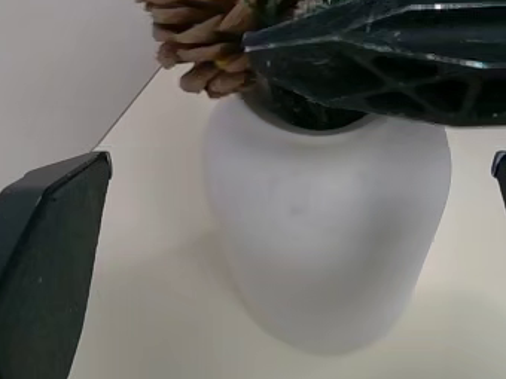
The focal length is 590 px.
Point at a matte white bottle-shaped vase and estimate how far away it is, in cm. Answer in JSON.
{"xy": [328, 216], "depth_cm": 16.6}
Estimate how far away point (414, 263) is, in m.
0.203
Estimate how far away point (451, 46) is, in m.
0.094
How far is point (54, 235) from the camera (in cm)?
7.6
